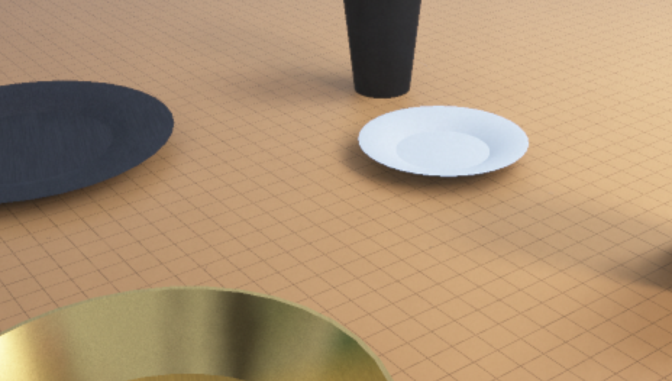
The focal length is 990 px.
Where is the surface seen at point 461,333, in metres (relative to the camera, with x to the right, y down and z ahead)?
(0.076, 0.087, 0.599)

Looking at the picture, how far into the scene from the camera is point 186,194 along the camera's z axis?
76.9 centimetres

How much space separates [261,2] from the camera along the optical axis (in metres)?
1.229

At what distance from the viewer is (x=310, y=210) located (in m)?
0.742

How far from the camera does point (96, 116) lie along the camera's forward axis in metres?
0.898

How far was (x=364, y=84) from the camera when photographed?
36.89 inches

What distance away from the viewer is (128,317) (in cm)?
56.3

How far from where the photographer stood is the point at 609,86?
3.142 feet

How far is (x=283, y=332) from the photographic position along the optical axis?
1.807 feet

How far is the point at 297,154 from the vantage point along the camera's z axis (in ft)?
2.726
